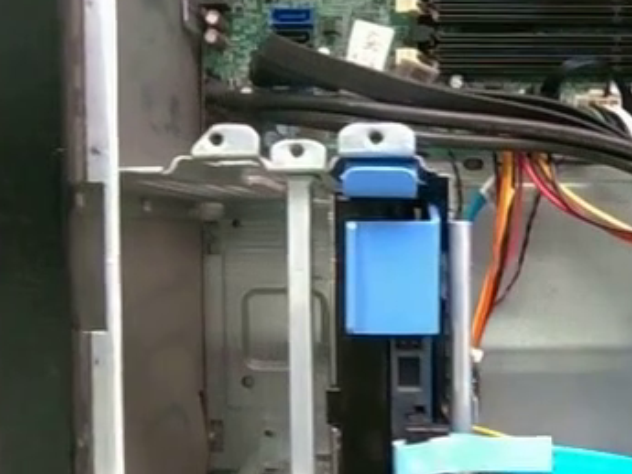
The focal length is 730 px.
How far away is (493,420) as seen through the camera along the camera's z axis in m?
0.32

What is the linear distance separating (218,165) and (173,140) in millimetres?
100

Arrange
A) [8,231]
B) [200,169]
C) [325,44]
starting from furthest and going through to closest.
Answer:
[325,44] > [200,169] > [8,231]

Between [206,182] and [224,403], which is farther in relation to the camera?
[224,403]

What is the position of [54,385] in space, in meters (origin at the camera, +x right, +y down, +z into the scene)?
(-0.053, 0.031, 0.157)

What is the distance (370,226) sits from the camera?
0.17 metres

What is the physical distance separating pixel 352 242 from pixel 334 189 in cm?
1.7

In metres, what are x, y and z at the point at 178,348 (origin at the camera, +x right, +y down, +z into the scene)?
(-0.052, 0.043, 0.286)

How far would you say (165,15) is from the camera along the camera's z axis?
27.2cm

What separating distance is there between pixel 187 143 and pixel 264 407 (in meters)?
0.12

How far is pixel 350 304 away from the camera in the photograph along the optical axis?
0.542 ft

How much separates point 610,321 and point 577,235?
0.04 m

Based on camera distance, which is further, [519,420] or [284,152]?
[519,420]

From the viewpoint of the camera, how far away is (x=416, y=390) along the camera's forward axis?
0.555 feet

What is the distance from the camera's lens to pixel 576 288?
12.29 inches

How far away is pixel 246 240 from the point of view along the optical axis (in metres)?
0.33

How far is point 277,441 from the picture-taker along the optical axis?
1.061ft

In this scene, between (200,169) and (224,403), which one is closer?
(200,169)

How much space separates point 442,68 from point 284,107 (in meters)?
0.08

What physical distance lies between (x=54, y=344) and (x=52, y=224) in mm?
25

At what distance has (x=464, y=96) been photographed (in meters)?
0.23

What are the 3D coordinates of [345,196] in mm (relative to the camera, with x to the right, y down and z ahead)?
(7, -9, 170)

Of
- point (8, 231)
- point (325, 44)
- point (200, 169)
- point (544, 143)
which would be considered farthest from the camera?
point (325, 44)
